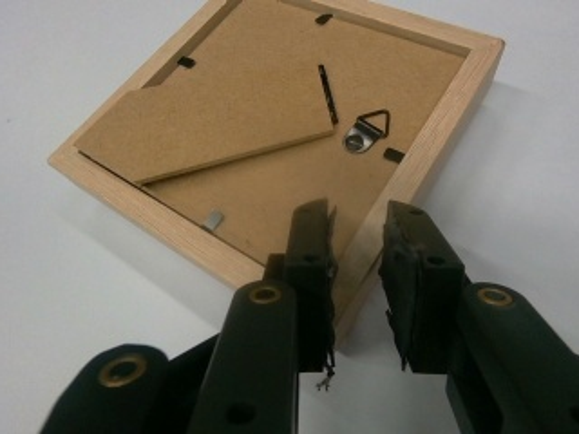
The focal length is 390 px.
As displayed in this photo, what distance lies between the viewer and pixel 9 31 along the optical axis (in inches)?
9.58

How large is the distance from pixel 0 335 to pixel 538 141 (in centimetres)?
21.7

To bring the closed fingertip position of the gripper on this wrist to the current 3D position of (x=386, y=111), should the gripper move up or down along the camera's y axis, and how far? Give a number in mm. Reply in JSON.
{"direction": "up", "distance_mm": 40}

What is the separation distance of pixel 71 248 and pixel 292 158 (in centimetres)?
10.4

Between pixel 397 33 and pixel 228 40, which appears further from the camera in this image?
pixel 228 40

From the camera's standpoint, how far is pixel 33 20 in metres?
0.244

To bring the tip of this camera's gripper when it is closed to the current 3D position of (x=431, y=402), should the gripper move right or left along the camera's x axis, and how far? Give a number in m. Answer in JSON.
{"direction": "right", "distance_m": 0.026}

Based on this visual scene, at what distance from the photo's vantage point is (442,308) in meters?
0.071

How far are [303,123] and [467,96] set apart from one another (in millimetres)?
51

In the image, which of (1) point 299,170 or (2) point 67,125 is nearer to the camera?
(1) point 299,170

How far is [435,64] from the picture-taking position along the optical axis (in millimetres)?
132

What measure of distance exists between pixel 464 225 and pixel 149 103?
12.0 cm

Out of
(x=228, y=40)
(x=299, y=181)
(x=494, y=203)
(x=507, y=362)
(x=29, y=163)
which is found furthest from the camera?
(x=29, y=163)

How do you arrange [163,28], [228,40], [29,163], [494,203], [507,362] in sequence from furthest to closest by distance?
[163,28]
[29,163]
[228,40]
[494,203]
[507,362]

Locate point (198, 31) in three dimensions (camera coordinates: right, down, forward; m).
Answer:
(-0.037, -0.077, 0.166)

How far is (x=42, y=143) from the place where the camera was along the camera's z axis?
19.6 cm

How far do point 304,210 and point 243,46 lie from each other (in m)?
0.099

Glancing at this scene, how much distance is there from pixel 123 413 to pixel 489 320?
2.15 inches

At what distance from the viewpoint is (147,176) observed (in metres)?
0.121

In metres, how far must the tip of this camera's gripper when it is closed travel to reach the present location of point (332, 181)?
0.017

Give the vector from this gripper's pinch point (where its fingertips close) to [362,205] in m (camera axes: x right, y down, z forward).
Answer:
(0.003, -0.010, -0.006)

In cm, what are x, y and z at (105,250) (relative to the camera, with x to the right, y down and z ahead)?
(-7.3, 1.3, 16.2)

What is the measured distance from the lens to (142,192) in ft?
0.390

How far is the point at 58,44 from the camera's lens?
229 mm

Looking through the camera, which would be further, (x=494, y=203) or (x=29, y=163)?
(x=29, y=163)

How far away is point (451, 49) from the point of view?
0.132 meters

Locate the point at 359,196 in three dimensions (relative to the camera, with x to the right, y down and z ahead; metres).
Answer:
(0.019, -0.006, 0.107)
